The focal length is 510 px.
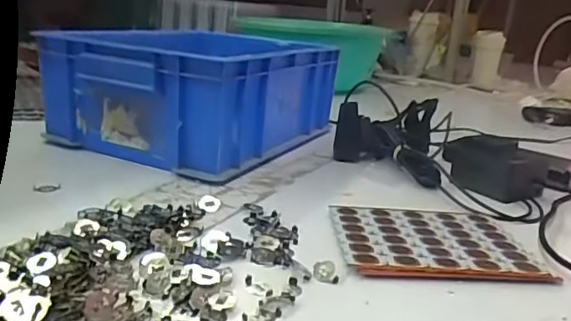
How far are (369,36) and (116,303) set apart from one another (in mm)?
1052

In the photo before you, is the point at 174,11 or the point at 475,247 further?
the point at 174,11

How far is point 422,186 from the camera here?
553 mm

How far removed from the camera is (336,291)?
0.344 metres

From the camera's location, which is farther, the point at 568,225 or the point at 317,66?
the point at 317,66

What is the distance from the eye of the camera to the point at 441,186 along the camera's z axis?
0.540 metres

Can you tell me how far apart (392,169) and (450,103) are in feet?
2.396

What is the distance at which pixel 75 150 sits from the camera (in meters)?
0.585

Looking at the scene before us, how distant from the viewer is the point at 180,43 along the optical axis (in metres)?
0.763

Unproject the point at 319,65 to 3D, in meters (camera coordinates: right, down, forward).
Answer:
(0.046, -0.128, 0.693)

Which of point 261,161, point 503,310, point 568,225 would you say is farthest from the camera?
point 261,161

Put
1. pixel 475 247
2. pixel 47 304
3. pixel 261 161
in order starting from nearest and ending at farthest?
pixel 47 304, pixel 475 247, pixel 261 161

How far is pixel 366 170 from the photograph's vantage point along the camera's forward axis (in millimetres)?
594

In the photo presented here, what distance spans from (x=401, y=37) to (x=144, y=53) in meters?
1.059

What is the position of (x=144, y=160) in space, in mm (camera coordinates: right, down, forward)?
(-152, 0, 554)

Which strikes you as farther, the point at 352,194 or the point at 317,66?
the point at 317,66

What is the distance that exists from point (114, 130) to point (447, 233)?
1.189 feet

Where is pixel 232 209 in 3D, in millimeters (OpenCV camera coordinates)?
(-48, 44, 463)

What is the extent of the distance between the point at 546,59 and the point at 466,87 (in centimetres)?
116.5

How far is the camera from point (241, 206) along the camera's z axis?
465 mm

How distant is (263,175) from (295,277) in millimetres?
218

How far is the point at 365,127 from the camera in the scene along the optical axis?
622 mm

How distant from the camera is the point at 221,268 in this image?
35.2 centimetres
